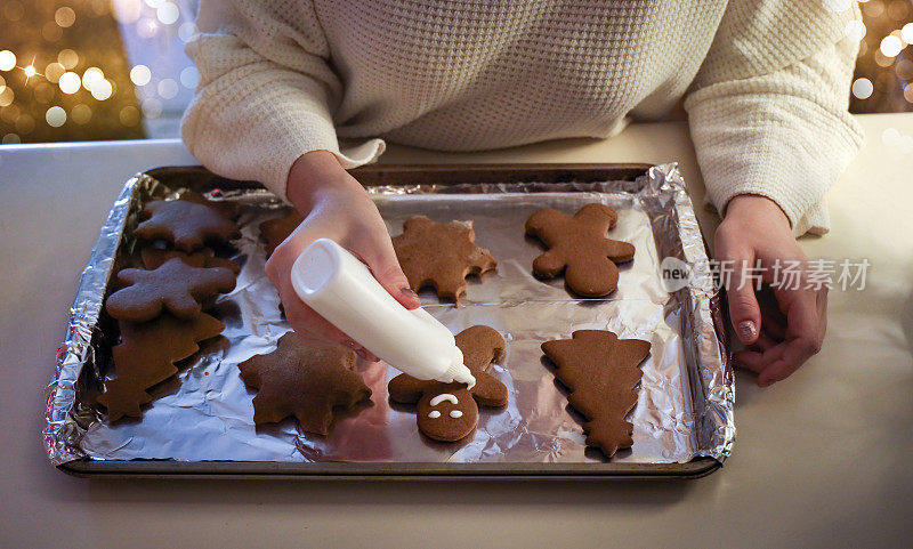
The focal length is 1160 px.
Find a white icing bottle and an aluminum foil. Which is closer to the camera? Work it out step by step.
White icing bottle: at (376, 314), depth ≈ 67.0 cm
Aluminum foil: at (495, 301), depth ≈ 82.9 cm
Compare the depths: 67.0 < 82.9
Answer: white icing bottle
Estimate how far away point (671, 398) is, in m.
0.76
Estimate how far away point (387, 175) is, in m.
0.91
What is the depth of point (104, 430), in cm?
74.5
